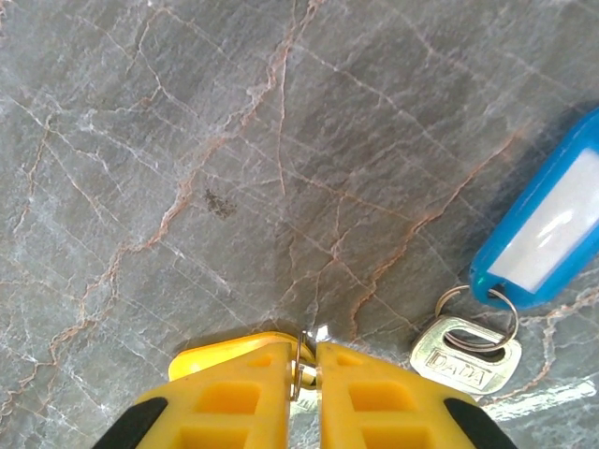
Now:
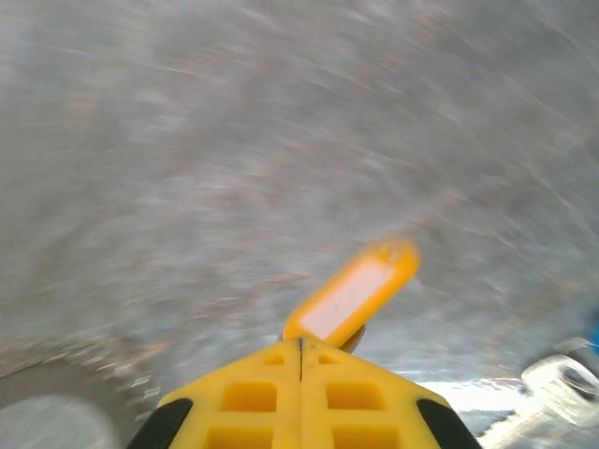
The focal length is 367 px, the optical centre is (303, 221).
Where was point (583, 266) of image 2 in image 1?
[428, 179]
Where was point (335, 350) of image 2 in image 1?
on the gripper
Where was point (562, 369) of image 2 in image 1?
[446, 332]
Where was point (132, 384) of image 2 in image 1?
out of view
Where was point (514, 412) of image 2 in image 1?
hidden
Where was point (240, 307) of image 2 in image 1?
[45, 386]
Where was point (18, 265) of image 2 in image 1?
out of view
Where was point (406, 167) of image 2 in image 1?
[133, 117]
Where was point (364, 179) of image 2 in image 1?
[89, 157]
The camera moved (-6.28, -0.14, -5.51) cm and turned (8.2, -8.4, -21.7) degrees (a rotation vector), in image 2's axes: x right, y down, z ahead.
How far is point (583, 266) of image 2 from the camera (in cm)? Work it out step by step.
In image 1: (428, 179)
Lens distortion: small
With the camera's turn undone = (428, 179) rotated by (-8.2, 8.4, 21.7) degrees = (488, 293)
Shift in x = 488 - 583 = -95 px
Pixels from centre = 488 - 303 = 185 px
Depth = (focal length * move right - pixels from centre * move ahead) / shift = (367 * (-6.28) - 185 * (-5.51)) / (-95) = (-2304.76 - (-1019.35)) / (-95) = -1285.41 / (-95) = 13.5 cm
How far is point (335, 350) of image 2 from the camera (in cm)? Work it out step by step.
In image 1: it moves with the camera, so can't triangulate
Estimated depth ~ 8.3 cm
